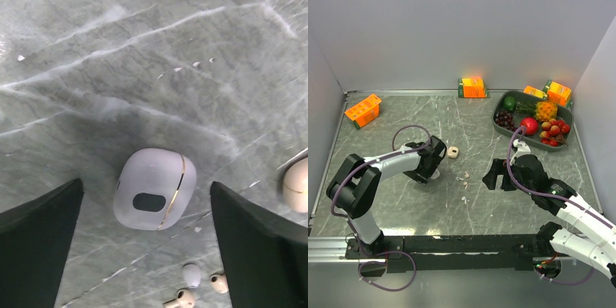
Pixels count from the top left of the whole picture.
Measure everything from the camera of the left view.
### How far should the jaws open to grab the white charging case near (155, 197) (inches)? Number only.
1.7

